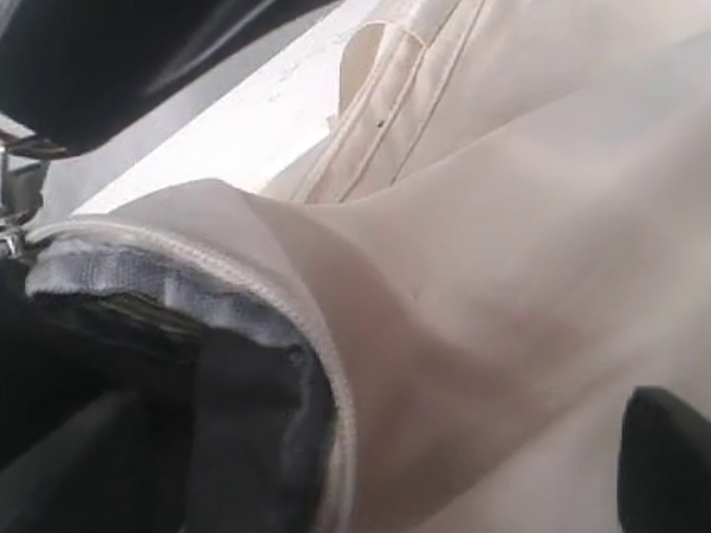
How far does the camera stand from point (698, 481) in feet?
0.311

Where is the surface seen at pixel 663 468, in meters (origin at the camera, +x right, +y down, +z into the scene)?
(0.038, 0.025, 0.104)

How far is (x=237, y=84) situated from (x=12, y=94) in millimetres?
525

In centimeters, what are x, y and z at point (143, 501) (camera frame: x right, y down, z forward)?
(-2.9, 3.3, 11.8)

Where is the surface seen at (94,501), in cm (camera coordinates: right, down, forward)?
(-3.0, 2.7, 10.0)

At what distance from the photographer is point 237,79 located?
64.3 cm

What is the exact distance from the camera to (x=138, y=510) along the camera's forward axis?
11.5cm

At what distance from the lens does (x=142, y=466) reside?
117 mm

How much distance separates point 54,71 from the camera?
0.416 ft

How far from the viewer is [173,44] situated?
128 mm

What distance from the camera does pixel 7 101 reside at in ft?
0.423

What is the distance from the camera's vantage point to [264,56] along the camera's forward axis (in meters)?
0.651

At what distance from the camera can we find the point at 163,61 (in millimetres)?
130
